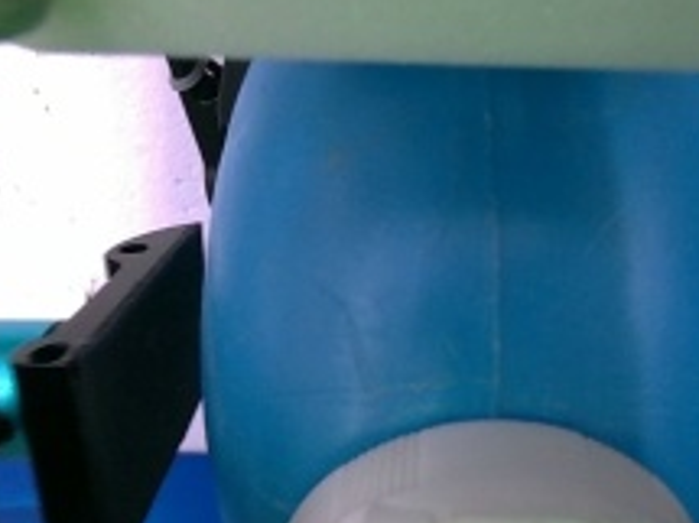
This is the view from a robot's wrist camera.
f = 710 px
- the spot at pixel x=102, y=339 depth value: 3 inches.
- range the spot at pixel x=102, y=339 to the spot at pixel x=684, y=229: 2 inches.
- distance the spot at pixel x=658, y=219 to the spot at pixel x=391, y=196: 1 inch.
